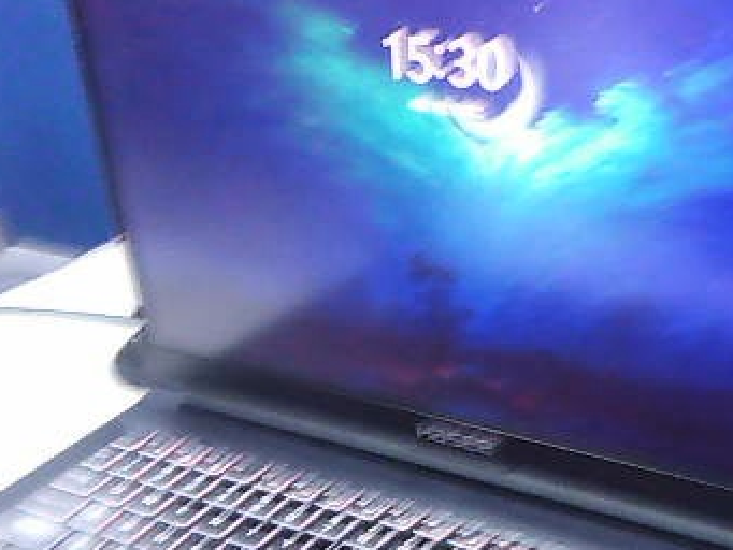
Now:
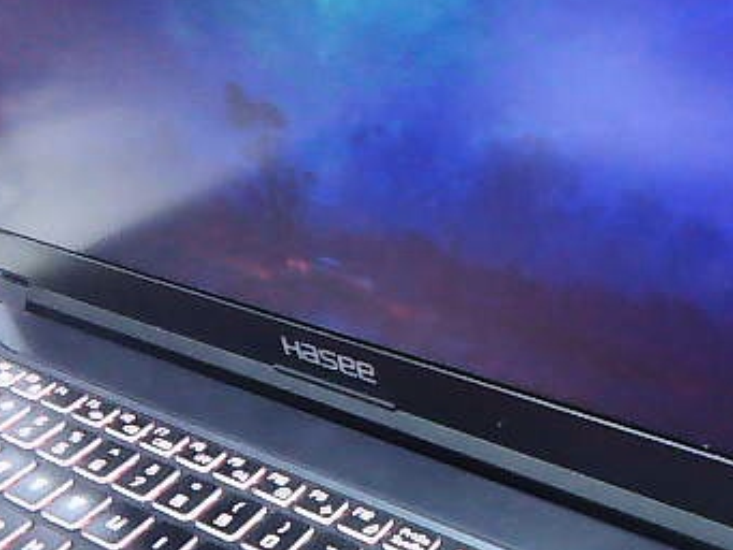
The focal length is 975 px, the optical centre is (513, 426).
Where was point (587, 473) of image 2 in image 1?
[655, 509]
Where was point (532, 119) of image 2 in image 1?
[641, 284]
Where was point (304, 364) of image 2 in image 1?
[433, 444]
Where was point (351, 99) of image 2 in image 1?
[511, 268]
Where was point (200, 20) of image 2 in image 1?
[403, 215]
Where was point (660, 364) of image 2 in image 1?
[714, 432]
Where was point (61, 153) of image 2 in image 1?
[251, 295]
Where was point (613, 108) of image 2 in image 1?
[696, 279]
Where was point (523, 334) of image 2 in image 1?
[617, 416]
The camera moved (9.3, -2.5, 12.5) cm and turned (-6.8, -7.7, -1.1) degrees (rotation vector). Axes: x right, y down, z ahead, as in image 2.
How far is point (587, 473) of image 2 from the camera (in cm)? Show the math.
Same point in image 1: (655, 509)
Lens distortion: small
With the camera's turn undone = (655, 509) rotated by (6.8, 7.7, 1.1) degrees = (791, 398)
Shift in x = 791 − 587 = 204 px
Pixels from centre = 791 − 513 = 278 px
Depth = (focal length × move right − pixels from centre × move ahead) ÷ shift = (975 × 9.3 − 278 × 12.5) ÷ 204 = (9067.5 − 3475) ÷ 204 = 5592.5 ÷ 204 = 27.4 cm
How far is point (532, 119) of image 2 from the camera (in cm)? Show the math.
Same point in image 1: (641, 284)
Lens distortion: small
With the camera's turn undone = (641, 284) rotated by (6.8, 7.7, 1.1) degrees = (787, 161)
Shift in x = 787 − 532 = 255 px
Pixels from centre = 787 − 513 = 274 px
Depth = (focal length × move right − pixels from centre × move ahead) ÷ shift = (975 × 9.3 − 274 × 12.5) ÷ 255 = (9067.5 − 3425) ÷ 255 = 5642.5 ÷ 255 = 22.1 cm
